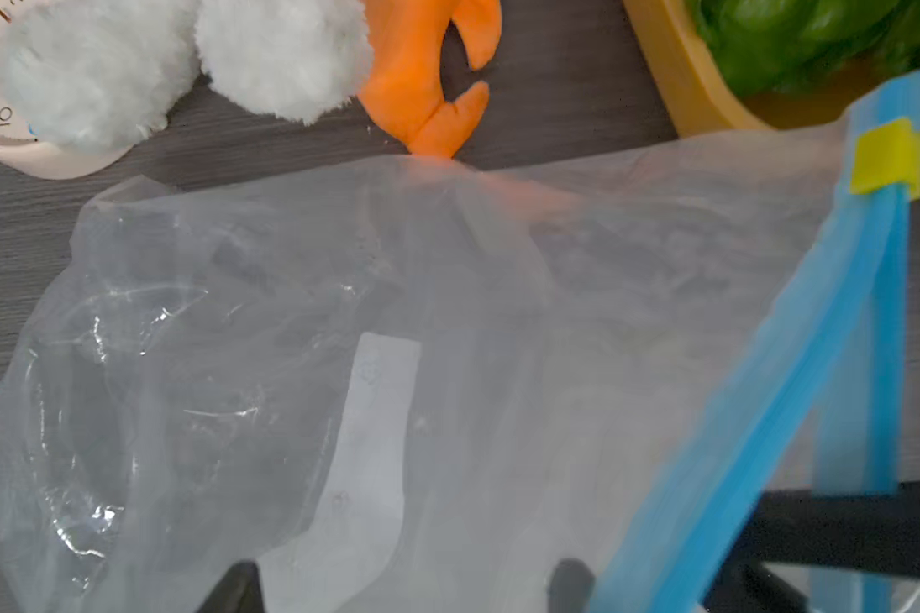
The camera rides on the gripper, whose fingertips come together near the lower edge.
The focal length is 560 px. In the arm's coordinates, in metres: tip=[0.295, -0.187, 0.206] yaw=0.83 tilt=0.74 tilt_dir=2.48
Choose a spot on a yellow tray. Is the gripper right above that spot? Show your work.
Yellow tray: at (703, 108)
Going straight down, the gripper lands at: (425, 492)
Offset right in the image ≈ 0.122 m
Offset up in the image ≈ 0.151 m
Image right, in the arm's axes = (cos(yaw), sin(yaw)) = (cos(0.83), sin(0.83)) = (0.675, 0.738)
Image up, in the arm's axes = (-sin(yaw), cos(yaw)) = (-0.738, 0.675)
Move = offset right * image right + offset up * image up = 0.122 * (0.675, 0.738) + 0.151 * (-0.738, 0.675) = (-0.029, 0.192) m
Target = tip + move = (0.295, -0.187) + (-0.029, 0.192) = (0.266, 0.005) m
Distance to move = sqrt((-0.029)^2 + 0.192^2) = 0.194 m
Lined up (within 0.02 m)? 0.194 >= 0.02, so no
